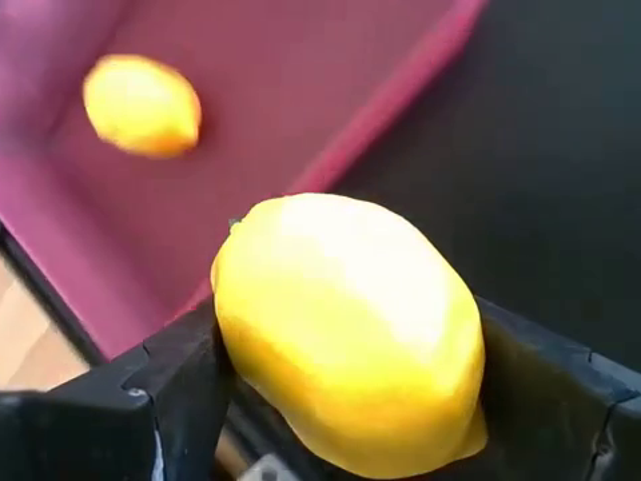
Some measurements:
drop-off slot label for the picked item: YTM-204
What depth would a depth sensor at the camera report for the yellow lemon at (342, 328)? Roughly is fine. about 79 millimetres
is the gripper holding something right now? yes, it is
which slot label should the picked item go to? YTM-204
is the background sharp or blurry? blurry
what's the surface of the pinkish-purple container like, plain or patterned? It looks plain, with no visible pattern or print.
